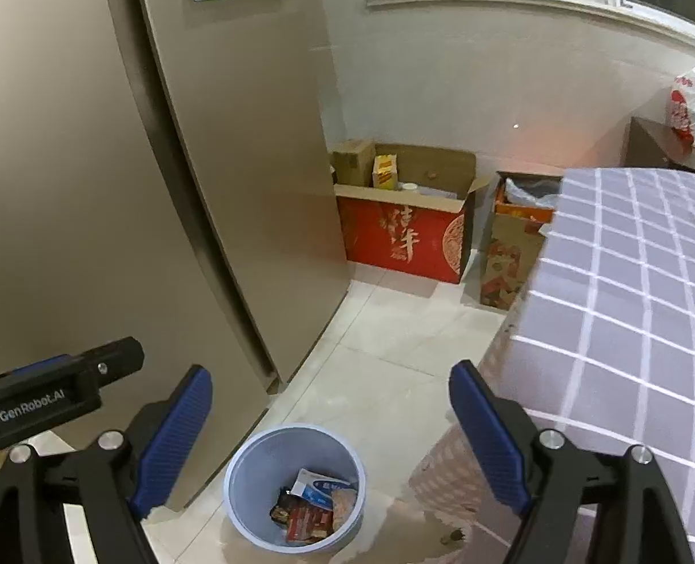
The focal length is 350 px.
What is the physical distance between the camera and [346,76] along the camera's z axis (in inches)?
41.84

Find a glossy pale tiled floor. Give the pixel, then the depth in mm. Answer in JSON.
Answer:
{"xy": [382, 350], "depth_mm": 1005}

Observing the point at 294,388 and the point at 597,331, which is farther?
the point at 294,388

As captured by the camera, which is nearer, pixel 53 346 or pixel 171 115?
pixel 53 346

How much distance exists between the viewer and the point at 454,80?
2.995 ft

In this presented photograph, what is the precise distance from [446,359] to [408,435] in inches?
9.92

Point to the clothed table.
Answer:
(640, 321)

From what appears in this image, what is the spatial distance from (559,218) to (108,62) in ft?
1.761

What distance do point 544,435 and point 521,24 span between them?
1076 mm

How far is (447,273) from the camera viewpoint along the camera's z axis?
45.31 inches

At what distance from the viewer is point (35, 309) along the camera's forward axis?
1.043 feet

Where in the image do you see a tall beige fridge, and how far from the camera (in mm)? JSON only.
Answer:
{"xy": [223, 132], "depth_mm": 547}

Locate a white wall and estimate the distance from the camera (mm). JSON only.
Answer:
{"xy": [469, 81], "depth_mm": 894}

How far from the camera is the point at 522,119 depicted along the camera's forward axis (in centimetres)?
88.9

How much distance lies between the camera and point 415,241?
1120 millimetres

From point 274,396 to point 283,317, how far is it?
0.251 m

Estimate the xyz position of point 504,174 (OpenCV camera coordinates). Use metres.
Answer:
(0.462, -0.311, 0.922)

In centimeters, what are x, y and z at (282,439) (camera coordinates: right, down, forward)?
(-11.8, 29.6, 60.2)

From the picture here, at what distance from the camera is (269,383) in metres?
0.899

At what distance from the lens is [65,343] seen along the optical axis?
369 mm

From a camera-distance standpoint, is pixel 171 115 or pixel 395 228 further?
pixel 395 228
